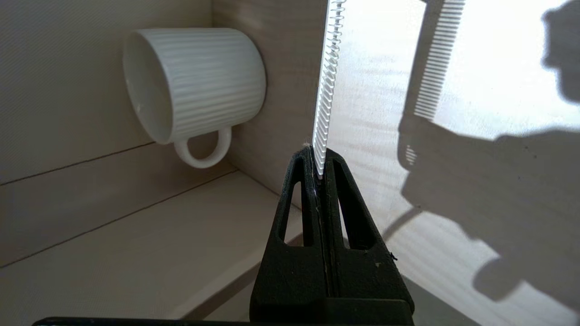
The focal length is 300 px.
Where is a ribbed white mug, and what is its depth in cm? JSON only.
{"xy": [194, 85], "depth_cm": 22.6}
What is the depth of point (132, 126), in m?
0.291
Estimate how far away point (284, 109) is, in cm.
27.4
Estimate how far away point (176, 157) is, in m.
0.324
